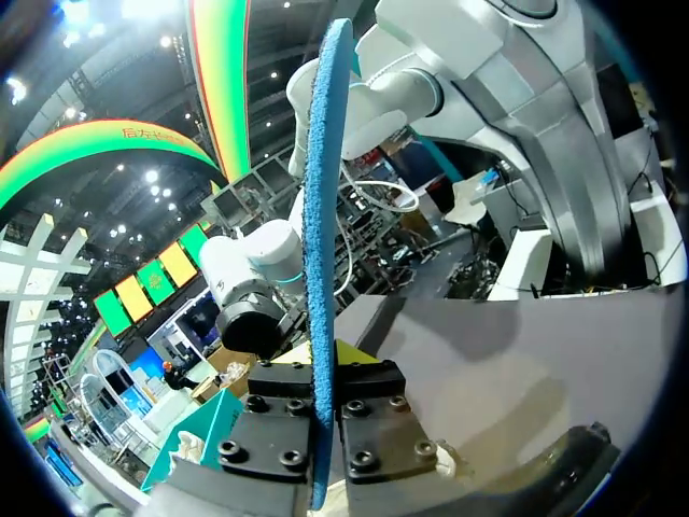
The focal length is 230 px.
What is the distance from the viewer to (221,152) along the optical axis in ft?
14.95

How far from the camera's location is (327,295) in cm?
6.6

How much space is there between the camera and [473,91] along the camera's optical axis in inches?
11.08

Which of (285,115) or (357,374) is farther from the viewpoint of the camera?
(285,115)

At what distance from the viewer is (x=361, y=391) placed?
0.07 metres

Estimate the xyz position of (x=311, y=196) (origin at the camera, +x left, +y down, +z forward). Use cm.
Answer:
(0.7, -1.7, 6.1)

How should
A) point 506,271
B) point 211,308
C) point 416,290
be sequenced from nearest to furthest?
point 506,271 < point 416,290 < point 211,308

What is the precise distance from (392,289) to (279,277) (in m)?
2.38

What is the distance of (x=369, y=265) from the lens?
2.65m

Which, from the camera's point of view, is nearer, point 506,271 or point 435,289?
point 506,271

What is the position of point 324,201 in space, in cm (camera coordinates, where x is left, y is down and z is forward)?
(0.3, -1.5, 6.1)

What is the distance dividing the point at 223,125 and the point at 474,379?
5444 millimetres

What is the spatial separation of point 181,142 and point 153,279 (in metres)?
4.16

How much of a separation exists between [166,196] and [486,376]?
7.02 meters

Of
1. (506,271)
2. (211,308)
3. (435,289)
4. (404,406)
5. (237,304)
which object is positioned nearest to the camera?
(404,406)

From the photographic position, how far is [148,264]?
5.21 meters

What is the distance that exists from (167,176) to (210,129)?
1767mm

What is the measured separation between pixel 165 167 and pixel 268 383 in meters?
6.09

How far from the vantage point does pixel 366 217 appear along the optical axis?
284.2cm

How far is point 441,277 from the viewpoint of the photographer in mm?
2091

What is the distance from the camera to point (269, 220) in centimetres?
229.5

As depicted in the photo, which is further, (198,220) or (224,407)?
(198,220)

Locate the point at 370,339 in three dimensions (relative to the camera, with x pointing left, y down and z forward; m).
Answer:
(-0.096, 0.228, 0.603)
